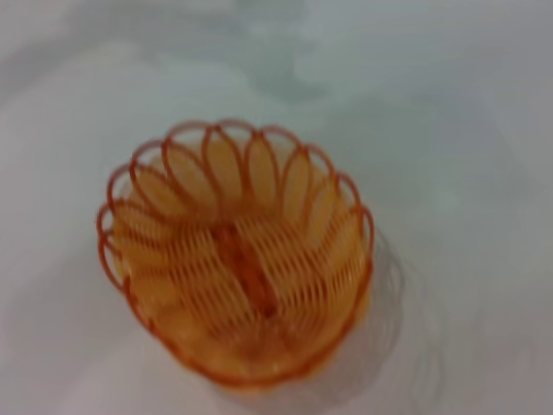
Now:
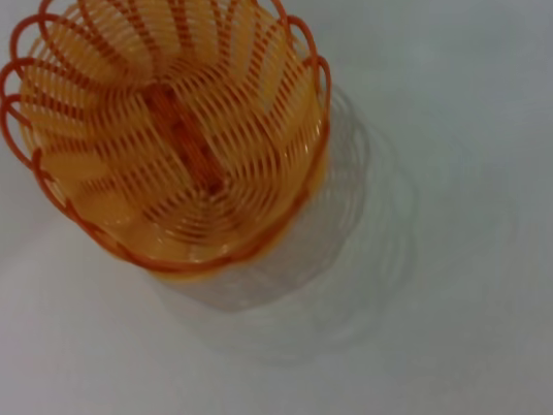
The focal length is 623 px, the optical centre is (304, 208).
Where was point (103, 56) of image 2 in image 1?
[178, 198]
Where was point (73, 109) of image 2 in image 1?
[152, 241]
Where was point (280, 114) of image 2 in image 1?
[327, 250]
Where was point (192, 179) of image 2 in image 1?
[250, 303]
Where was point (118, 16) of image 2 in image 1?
[193, 167]
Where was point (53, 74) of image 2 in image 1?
[137, 212]
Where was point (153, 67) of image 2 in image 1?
[218, 208]
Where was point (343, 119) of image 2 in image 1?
[379, 255]
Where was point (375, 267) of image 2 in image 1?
[410, 388]
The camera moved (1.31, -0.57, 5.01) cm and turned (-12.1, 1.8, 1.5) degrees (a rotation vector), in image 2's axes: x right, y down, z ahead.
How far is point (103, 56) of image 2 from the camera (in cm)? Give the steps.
Match in image 1: (178, 198)
Lens distortion: small
Corrected for the turn = (178, 198) rotated by (12.1, -1.8, -1.5) degrees = (152, 67)
Shift in x = 152 − 103 = 49 px
Pixels from centre = 152 − 304 = -152 px
Depth = (focal length × move right − pixels from centre × move ahead) ÷ shift = (623 × 1.31 − (-152) × 5.01) ÷ 49 = (816.13 − (-761.52)) ÷ 49 = 1577.65 ÷ 49 = 32.2 cm
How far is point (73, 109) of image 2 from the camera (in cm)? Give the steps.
Match in image 1: (152, 241)
Lens distortion: small
Corrected for the turn = (152, 241) rotated by (12.1, -1.8, -1.5) degrees = (128, 113)
Shift in x = 128 − 73 = 55 px
Pixels from centre = 128 − 304 = -176 px
Depth = (focal length × move right − pixels from centre × move ahead) ÷ shift = (623 × 1.31 − (-176) × 5.01) ÷ 55 = (816.13 − (-881.76)) ÷ 55 = 1697.89 ÷ 55 = 30.9 cm
